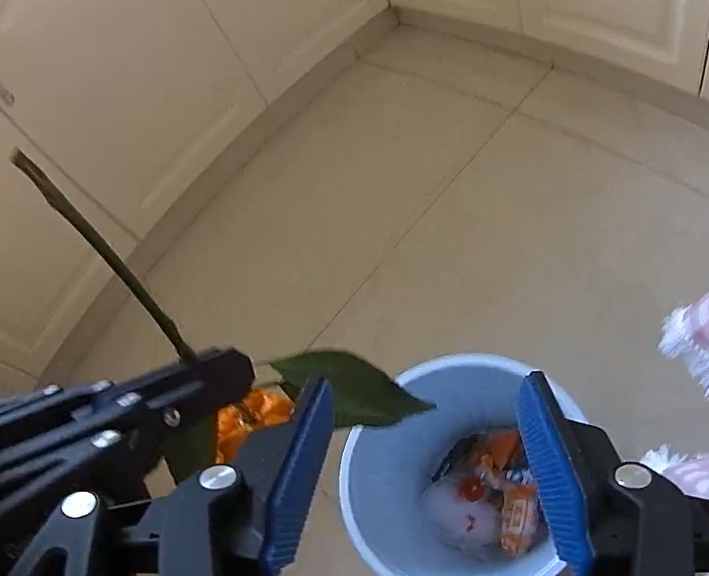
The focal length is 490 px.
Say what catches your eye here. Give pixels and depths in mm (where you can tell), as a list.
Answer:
- bin [392,533]: 485 mm
- leaf [352,396]
- stem [108,250]

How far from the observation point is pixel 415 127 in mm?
997

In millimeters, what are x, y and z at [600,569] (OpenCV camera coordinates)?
(36, 44, 59)

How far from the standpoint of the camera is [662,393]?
591 millimetres

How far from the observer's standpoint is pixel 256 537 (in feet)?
0.227

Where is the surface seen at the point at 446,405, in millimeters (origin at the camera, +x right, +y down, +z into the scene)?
(105, 138, 549)

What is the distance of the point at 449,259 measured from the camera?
32.43 inches

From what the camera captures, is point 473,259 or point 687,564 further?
point 473,259

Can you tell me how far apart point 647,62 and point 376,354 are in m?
0.740

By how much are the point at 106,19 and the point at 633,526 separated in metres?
0.972

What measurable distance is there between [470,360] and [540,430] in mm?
376

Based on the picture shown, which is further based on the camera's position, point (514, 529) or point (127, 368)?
point (127, 368)

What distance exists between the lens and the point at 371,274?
86.7 cm

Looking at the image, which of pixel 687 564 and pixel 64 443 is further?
pixel 64 443

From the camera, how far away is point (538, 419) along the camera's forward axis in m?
0.094

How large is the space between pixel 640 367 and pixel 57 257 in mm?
1102

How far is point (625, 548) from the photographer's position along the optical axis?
58 mm

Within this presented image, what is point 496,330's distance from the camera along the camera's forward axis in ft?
2.416
